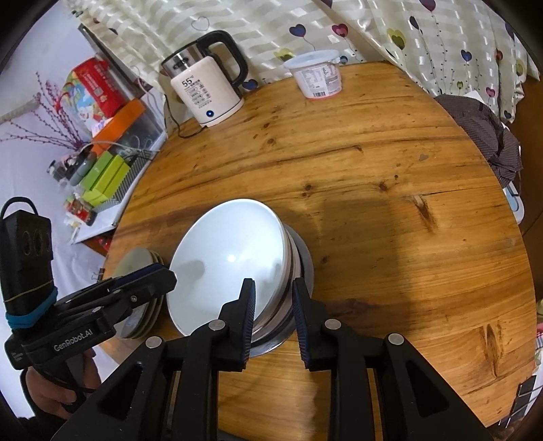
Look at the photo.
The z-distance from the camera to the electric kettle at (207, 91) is 16 in.
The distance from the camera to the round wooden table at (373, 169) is 9 in.
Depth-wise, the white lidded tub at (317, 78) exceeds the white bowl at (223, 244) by 5 in.
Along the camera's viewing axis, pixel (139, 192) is 19 in out.
